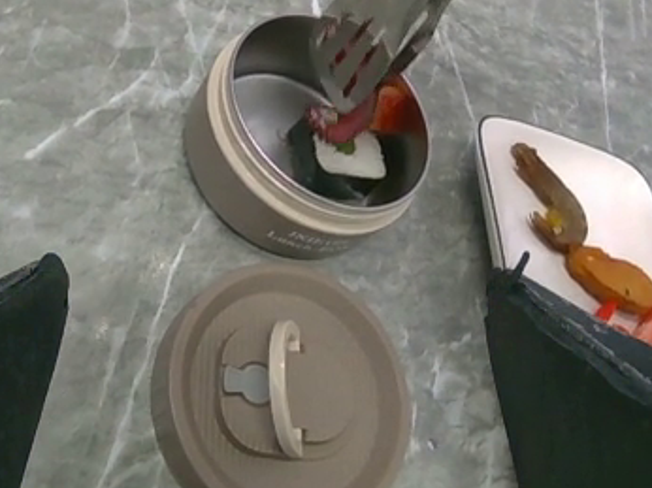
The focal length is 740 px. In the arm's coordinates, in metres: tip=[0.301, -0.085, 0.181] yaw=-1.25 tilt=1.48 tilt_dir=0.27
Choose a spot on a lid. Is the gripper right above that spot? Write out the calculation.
Lid: pixel (277, 385)
Going straight down, the gripper lands at: (63, 457)
Offset right in the image ≈ 0.068 m
Offset up in the image ≈ 0.029 m
Image right, in the arm's axes = (cos(yaw), sin(yaw)) = (cos(-1.25), sin(-1.25)) = (0.315, -0.949)
Image up, in the arm's axes = (-sin(yaw), cos(yaw)) = (0.949, 0.315)
Move = offset right × image right + offset up × image up = 0.068 × (0.315, -0.949) + 0.029 × (0.949, 0.315) = (0.049, -0.055) m
Goal = tip + move = (0.301, -0.085) + (0.049, -0.055) = (0.350, -0.140) m
Distance to move = √(0.049² + (-0.055)²) = 0.074 m
Lined up (within 0.02 m)? 0.074 ≥ 0.02, so no
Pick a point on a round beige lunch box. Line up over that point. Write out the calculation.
Round beige lunch box: pixel (260, 85)
Going straight down, the gripper lands at: (63, 457)
Offset right in the image ≈ 0.062 m
Offset up in the image ≈ 0.194 m
Image right, in the arm's axes = (cos(yaw), sin(yaw)) = (cos(-1.25), sin(-1.25)) = (0.315, -0.949)
Image up, in the arm's axes = (-sin(yaw), cos(yaw)) = (0.949, 0.315)
Move = offset right × image right + offset up × image up = 0.062 × (0.315, -0.949) + 0.194 × (0.949, 0.315) = (0.204, 0.002) m
Goal = tip + move = (0.301, -0.085) + (0.204, 0.002) = (0.505, -0.083) m
Distance to move = √(0.204² + 0.002²) = 0.204 m
Lined up before the move (within 0.02 m)? 0.204 ≥ 0.02, so no
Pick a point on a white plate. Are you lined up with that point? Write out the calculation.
White plate: pixel (617, 198)
Going straight down, the gripper lands at: (63, 457)
Offset right in the image ≈ 0.320 m
Offset up in the image ≈ 0.201 m
Image right, in the arm's axes = (cos(yaw), sin(yaw)) = (cos(-1.25), sin(-1.25)) = (0.315, -0.949)
Image up, in the arm's axes = (-sin(yaw), cos(yaw)) = (0.949, 0.315)
Move = offset right × image right + offset up × image up = 0.320 × (0.315, -0.949) + 0.201 × (0.949, 0.315) = (0.292, -0.240) m
Goal = tip + move = (0.301, -0.085) + (0.292, -0.240) = (0.593, -0.325) m
Distance to move = √(0.292² + (-0.240)²) = 0.378 m
Lined up (within 0.02 m)? 0.378 ≥ 0.02, so no
